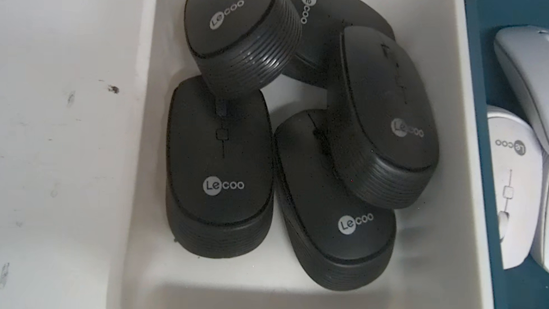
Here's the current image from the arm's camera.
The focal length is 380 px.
The black mouse at 220,172: how long? Answer: 7.8 cm
In this image, is the black mouse at 220,172 narrower than 8.9 cm? Reply YES or NO. Answer: YES
Grasp planning: width of the black mice at 381,132? Answer: 5.3 cm
How much length does the black mice at 381,132 have? Answer: 9.5 cm
